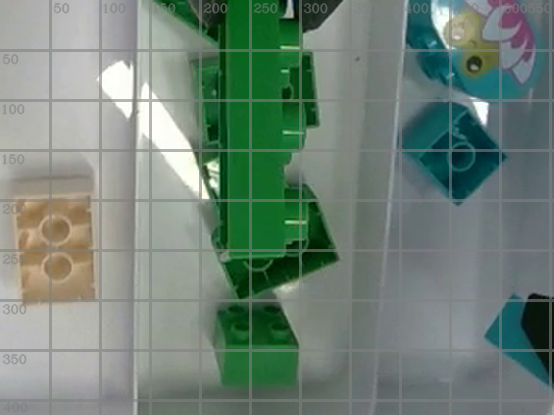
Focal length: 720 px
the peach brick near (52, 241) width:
3.1 cm
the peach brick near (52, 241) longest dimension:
5.1 cm
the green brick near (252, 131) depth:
12.6 cm
